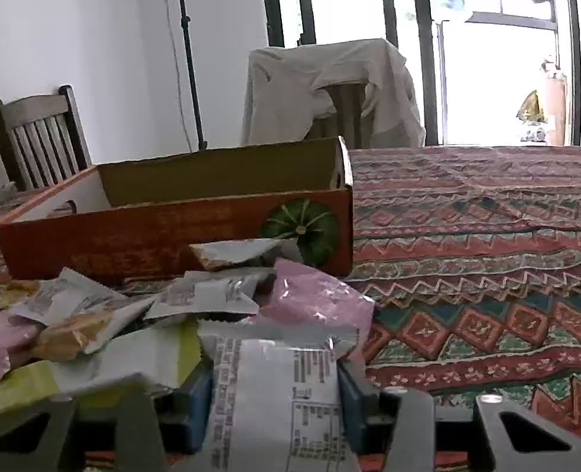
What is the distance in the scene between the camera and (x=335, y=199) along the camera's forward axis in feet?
1.036

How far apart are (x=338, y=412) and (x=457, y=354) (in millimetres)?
153

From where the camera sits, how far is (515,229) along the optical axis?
0.392 metres

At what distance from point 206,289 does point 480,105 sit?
3740 mm

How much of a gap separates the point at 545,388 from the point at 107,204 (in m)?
0.556

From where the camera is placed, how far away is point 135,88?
5.909 feet

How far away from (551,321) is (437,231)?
167 millimetres

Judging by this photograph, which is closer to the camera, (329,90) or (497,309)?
(497,309)

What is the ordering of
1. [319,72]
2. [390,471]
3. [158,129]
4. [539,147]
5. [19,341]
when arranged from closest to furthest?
[390,471], [19,341], [539,147], [319,72], [158,129]

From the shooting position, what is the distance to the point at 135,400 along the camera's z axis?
0.084 m

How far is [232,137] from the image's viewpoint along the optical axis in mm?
2042

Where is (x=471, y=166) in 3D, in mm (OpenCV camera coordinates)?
(275, -109, 622)

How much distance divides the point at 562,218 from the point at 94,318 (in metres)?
0.448

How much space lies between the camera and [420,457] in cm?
6.6

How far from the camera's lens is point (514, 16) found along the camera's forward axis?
10.249 feet

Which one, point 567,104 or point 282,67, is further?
point 567,104

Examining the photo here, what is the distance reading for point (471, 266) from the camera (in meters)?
0.333

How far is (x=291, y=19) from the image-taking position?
6.585ft

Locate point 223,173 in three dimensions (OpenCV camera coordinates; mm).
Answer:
(-84, -79, 547)

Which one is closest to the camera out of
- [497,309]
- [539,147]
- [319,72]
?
[497,309]

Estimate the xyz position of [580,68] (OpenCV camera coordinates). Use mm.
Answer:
(1592, -950, 1903)

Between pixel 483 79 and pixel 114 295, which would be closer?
pixel 114 295

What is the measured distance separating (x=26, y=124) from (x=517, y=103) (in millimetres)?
3732
